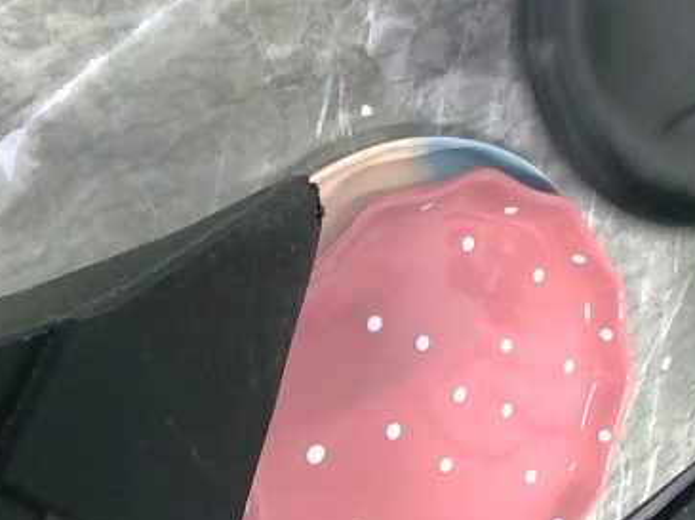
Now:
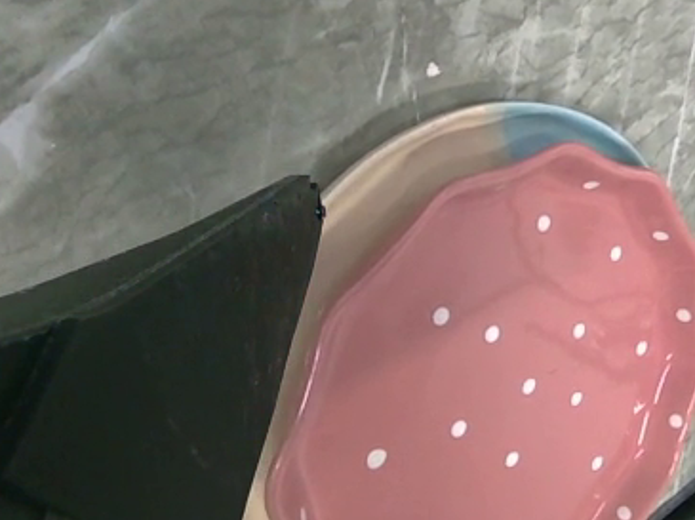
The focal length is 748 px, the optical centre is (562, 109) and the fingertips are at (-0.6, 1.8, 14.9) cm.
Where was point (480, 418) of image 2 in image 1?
[414, 422]
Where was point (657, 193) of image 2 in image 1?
[573, 219]
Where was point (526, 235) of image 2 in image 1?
[452, 252]
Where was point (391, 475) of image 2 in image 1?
[330, 471]
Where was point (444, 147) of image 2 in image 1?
[375, 175]
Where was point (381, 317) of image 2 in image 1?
[319, 321]
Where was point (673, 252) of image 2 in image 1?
[592, 275]
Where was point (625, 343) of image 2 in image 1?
[552, 360]
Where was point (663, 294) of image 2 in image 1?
[585, 314]
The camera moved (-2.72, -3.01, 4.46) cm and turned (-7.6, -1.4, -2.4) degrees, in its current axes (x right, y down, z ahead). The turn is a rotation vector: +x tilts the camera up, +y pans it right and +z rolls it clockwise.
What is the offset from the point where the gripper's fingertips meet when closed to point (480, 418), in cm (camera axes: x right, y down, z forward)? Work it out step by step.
Match in image 1: (414, 422)
Lens distortion: small
With the camera's turn undone = (414, 422) rotated by (7.6, 1.4, 2.4) degrees = (429, 304)
Parallax in y = 304 − 418 = -114 px
Pixels from centre = 304 − 109 = 195 px
Depth = (focal length × move down − pixels from centre × move ahead) / parallax = (748 × (-3.01) − 195 × 4.46) / (-114) = (-2251.48 − 869.7) / (-114) = -3121.18 / (-114) = 27.4 cm
Right of the camera = (x − centre x) × depth / focal length = (480 − 562) × 27.4 / 748 = -3.0 cm
Down from the camera = (y − centre y) × depth / focal length = (418 − 109) × 27.4 / 748 = 11.3 cm
From the fingertips = (right, down, depth) − fingertips = (-3.0, 11.3, 27.4) − (-0.6, 1.8, 14.9) = (-2.4, 9.5, 12.5) cm
Between the fingers? no
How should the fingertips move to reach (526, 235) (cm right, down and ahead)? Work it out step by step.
Match in image 1: (452, 252)
Lens distortion: small
With the camera's turn undone = (452, 252) rotated by (7.6, 1.4, 2.4) degrees = (469, 147)
Parallax in y = 147 − 235 = -88 px
Pixels from centre = 147 − 109 = 38 px
Depth = (focal length × move down − pixels from centre × move ahead) / parallax = (748 × (-3.01) − 38 × 4.46) / (-88) = (-2251.48 − 169.48) / (-88) = -2420.96 / (-88) = 27.5 cm
Right of the camera = (x − centre x) × depth / focal length = (526 − 562) × 27.5 / 748 = -1.3 cm
Down from the camera = (y − centre y) × depth / focal length = (235 − 109) × 27.5 / 748 = 4.6 cm
From the fingertips = (right, down, depth) − fingertips = (-1.3, 4.6, 27.5) − (-0.6, 1.8, 14.9) = (-0.7, 2.8, 12.6) cm
Between the fingers? no
